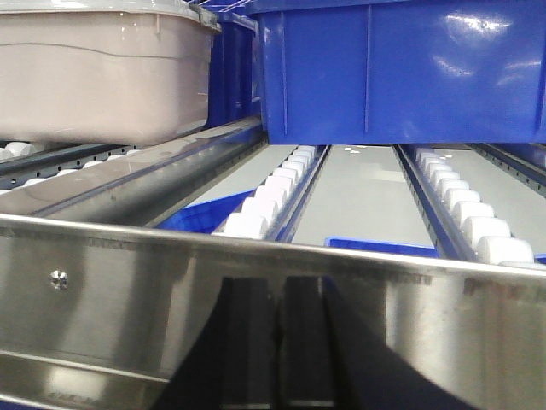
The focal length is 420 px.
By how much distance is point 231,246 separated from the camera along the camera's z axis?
148 millimetres

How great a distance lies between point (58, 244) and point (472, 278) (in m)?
0.143

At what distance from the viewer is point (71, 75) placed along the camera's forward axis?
0.440 meters

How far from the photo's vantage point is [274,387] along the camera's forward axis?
0.074 meters

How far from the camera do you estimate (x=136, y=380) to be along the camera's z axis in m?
0.161

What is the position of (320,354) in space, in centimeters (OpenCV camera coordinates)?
(0.9, 3.2, 8.4)

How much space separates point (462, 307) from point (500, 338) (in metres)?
0.016

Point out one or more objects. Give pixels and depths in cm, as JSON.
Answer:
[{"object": "shelf rail", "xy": [129, 299], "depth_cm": 15.3}, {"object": "large blue bin", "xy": [401, 69], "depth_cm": 47.3}]

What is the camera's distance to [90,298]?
0.153 m

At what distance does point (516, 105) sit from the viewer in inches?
18.21

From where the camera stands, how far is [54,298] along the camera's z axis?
0.157m

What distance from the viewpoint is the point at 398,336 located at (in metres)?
0.142

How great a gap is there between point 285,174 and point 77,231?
0.828 ft

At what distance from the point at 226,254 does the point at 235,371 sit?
75 mm

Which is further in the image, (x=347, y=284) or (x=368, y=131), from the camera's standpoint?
(x=368, y=131)

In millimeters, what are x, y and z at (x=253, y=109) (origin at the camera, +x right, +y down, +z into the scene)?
(-34, -144, 743)

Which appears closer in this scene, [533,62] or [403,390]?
[403,390]
